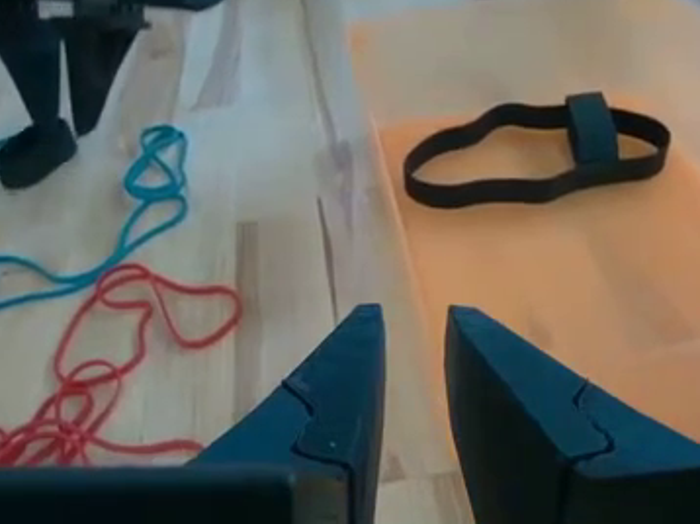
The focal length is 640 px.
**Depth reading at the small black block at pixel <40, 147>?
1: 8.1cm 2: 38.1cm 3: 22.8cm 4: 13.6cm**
2

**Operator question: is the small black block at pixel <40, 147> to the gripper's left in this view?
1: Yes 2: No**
1

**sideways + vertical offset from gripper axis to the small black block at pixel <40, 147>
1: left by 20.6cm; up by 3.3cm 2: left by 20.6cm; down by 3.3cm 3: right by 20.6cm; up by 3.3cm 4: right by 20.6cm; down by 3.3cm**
2

